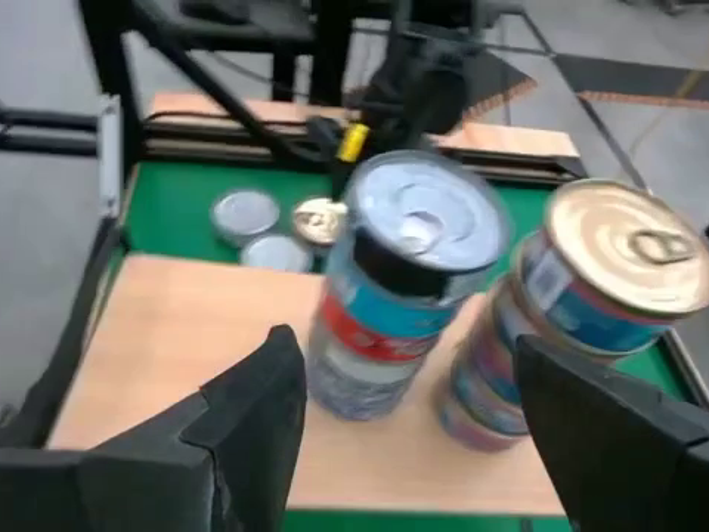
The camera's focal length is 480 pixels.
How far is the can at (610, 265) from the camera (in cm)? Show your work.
Physical span ≈ 7.4 cm
Opposite edges: (544, 221), (686, 315)
Span in the image = √((686 - 544)² + (315 - 221)²) = 170 px
Distance from the camera = focal length · physical span / span in the image = 480 · 7.4 / 170 = 20.9 cm
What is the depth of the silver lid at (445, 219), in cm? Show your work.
Physical span ≈ 8.4 cm
Opposite edges: (358, 170), (502, 251)
Span in the image = √((502 - 358)² + (251 - 170)²) = 165 px
Distance from the camera = focal length · physical span / span in the image = 480 · 8.4 / 165 = 24.4 cm
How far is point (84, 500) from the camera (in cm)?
3.6
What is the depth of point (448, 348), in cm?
41.8
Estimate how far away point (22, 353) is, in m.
1.35
